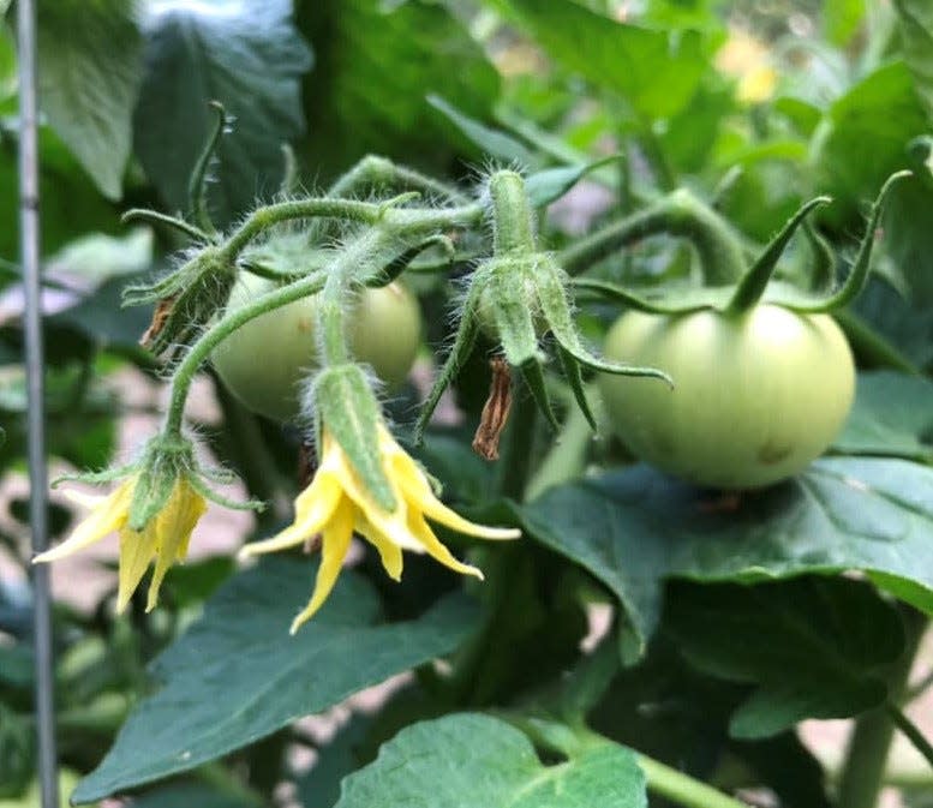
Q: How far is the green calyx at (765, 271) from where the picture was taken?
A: ~7.1 inches.
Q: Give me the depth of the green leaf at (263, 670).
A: ~7.5 inches.
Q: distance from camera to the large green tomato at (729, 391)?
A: ~7.3 inches.
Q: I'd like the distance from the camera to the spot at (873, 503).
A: ~7.7 inches.
